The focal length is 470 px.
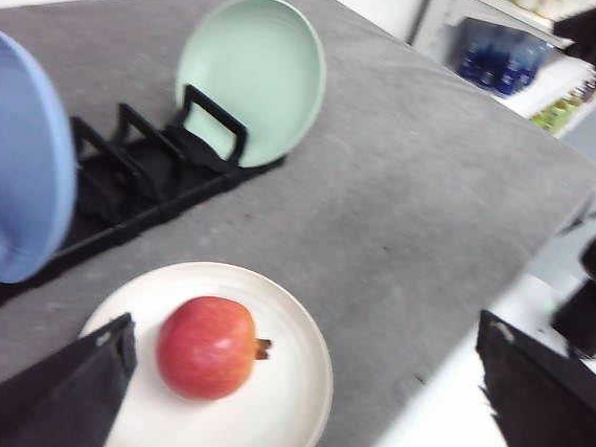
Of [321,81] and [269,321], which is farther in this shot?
[321,81]

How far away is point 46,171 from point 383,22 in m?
1.40

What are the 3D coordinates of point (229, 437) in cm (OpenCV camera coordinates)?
(-5.3, 16.5, 37.5)

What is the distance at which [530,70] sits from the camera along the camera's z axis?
1755mm

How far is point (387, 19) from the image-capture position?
1.54 meters

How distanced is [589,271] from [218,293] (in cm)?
36.3

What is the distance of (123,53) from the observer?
718 mm

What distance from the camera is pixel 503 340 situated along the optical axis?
4.20 inches

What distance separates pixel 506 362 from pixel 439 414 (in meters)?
0.37

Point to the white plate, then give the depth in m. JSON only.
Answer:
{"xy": [289, 406], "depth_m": 0.399}

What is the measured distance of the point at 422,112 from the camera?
82.0 cm

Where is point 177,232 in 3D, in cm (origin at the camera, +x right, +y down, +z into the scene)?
(-12.8, 1.0, 50.7)

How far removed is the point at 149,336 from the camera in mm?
412

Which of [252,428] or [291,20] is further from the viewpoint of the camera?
[291,20]

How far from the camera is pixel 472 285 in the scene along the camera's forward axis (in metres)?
0.56

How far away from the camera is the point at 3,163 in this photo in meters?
0.41

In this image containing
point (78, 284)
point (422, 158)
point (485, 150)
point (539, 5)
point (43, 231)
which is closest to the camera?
point (43, 231)

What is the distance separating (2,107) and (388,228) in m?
0.42

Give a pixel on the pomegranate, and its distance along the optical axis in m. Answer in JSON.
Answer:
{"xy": [208, 348], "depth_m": 0.340}
